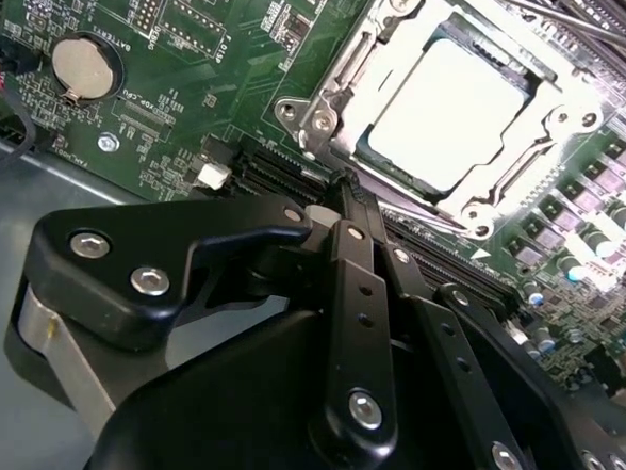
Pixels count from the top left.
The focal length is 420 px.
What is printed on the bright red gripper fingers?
The gripper fingers are black, not red, and no printing can be seen on them.

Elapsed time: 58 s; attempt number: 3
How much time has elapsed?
The elapsed time is 58 s.

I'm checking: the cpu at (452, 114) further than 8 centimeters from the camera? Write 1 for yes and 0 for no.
1

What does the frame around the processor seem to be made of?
Shiny metal

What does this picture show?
A black robotic gripper is reaching over a green circuit board with a processor socket, memory slots and a coin cell battery.

